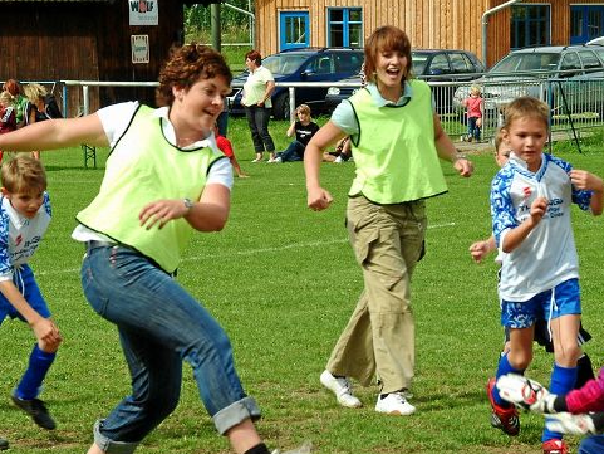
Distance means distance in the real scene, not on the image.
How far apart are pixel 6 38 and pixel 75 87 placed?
3.17 m

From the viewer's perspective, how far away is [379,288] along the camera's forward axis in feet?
27.9

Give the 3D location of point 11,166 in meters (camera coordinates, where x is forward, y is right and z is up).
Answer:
(7.61, -1.41, 0.29)

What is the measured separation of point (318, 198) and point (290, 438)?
1.30 metres

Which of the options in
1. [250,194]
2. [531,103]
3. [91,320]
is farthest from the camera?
[250,194]

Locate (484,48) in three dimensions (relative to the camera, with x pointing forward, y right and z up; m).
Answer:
(47.82, 5.60, 5.49)

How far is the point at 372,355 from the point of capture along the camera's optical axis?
8838 millimetres

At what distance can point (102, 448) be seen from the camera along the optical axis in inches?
257

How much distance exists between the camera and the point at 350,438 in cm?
787

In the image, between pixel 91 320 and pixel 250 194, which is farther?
pixel 250 194

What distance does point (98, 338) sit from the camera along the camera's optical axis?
10946mm

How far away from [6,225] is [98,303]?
5.27ft

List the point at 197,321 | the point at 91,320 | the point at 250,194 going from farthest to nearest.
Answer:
the point at 250,194 > the point at 91,320 > the point at 197,321

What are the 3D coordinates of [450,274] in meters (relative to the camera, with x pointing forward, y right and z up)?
(13.72, 1.31, -0.42)

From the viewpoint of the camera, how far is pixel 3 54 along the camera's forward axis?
139ft

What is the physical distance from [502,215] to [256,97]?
2043 cm

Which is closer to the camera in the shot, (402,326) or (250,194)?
(402,326)

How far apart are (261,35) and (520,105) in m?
46.3

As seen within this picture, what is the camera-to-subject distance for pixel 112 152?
20.5ft

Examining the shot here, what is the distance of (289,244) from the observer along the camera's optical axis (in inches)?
636

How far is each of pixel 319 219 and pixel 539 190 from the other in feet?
36.6

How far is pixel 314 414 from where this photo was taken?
8473 millimetres

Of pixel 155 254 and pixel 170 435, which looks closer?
pixel 155 254
